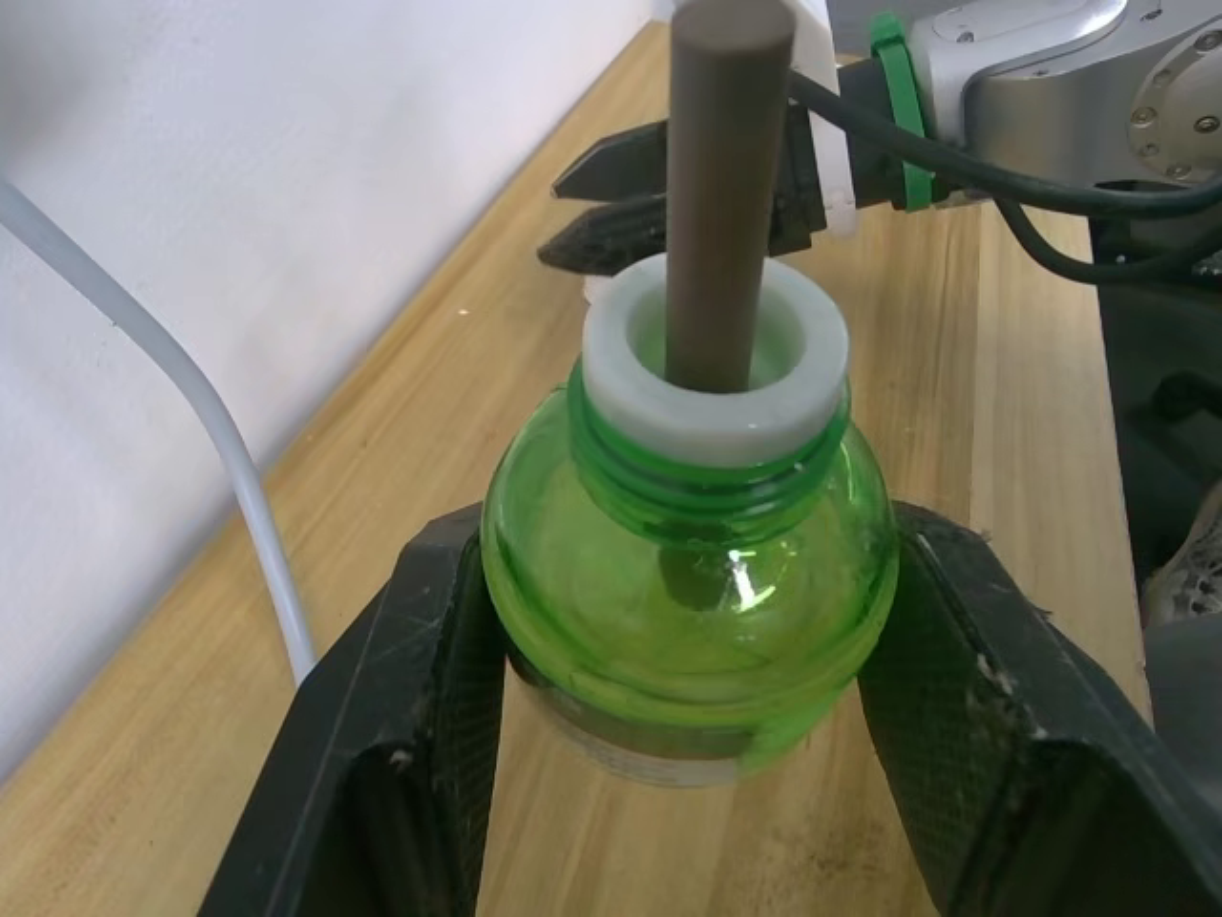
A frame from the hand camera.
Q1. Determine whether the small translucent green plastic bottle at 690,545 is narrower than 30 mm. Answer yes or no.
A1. no

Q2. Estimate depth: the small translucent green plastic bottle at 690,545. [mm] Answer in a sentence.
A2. The estimated depth of the small translucent green plastic bottle at 690,545 from the camera is 65 mm.

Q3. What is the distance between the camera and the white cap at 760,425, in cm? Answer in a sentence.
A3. The estimated depth of the white cap at 760,425 from the camera is 5.7 cm.

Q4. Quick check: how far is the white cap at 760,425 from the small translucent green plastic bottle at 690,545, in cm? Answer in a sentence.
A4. The distance of the white cap at 760,425 from the small translucent green plastic bottle at 690,545 is about 1.3 cm.

